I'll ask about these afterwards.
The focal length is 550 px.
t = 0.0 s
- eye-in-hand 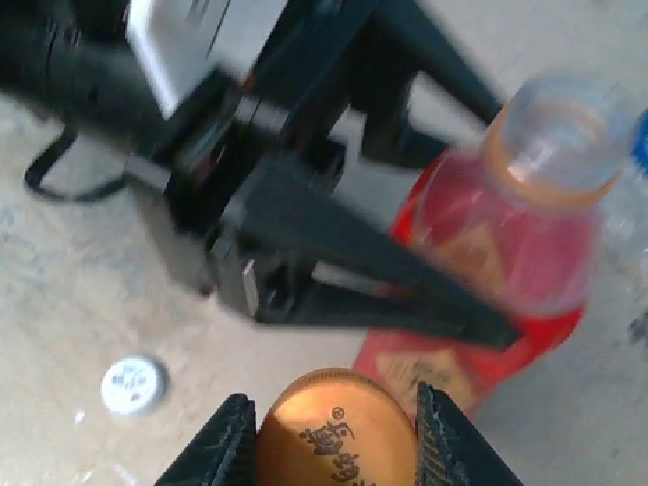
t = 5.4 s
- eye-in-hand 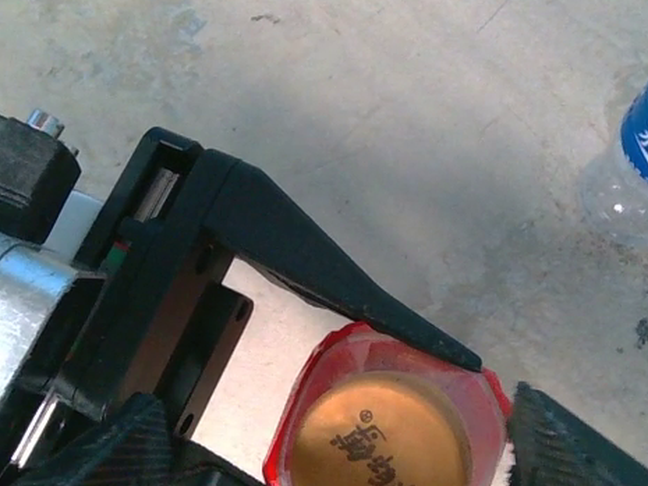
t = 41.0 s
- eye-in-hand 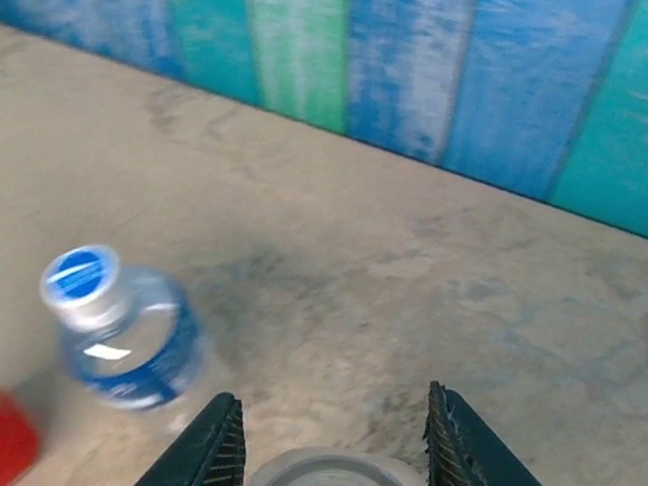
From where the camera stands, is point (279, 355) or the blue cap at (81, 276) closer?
The blue cap at (81, 276), by the look of it.

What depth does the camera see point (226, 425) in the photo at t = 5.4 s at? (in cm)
30.9 cm or so.

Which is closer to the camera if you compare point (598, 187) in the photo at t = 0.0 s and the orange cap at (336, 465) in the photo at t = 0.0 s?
The orange cap at (336, 465) in the photo at t = 0.0 s is in front.

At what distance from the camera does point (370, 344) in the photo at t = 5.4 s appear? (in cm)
That's 14.3 cm.

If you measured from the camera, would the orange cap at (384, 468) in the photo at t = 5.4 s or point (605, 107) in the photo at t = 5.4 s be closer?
The orange cap at (384, 468) in the photo at t = 5.4 s is closer to the camera.

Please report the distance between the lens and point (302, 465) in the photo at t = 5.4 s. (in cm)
Depth: 9.6 cm.

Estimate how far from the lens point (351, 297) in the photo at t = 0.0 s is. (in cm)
About 16.3 cm from the camera.

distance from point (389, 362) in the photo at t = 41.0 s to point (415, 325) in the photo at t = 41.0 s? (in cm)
3.4 cm or so.

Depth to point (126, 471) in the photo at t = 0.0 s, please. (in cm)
27.0 cm from the camera.

